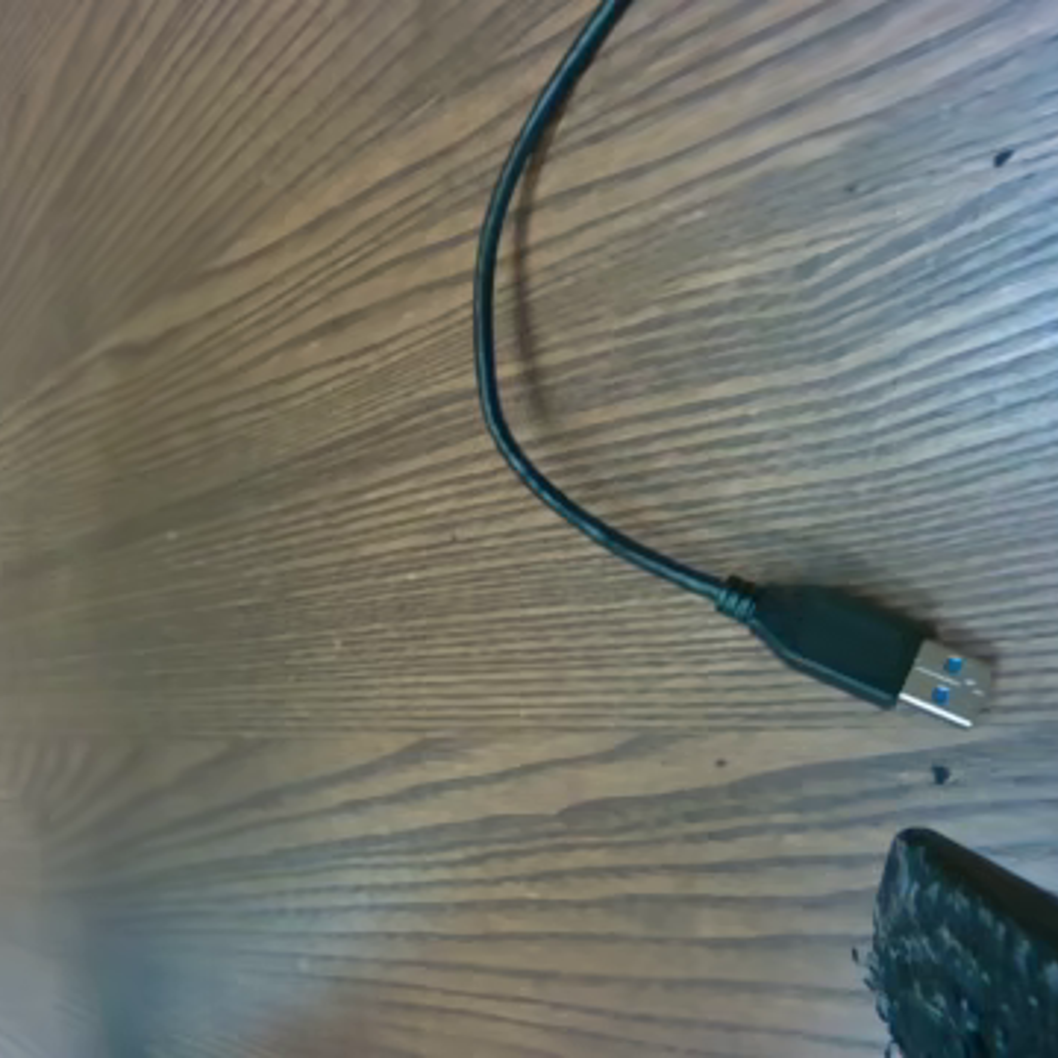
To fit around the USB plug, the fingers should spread 0.6 inches.
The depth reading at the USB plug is 6.8 inches.
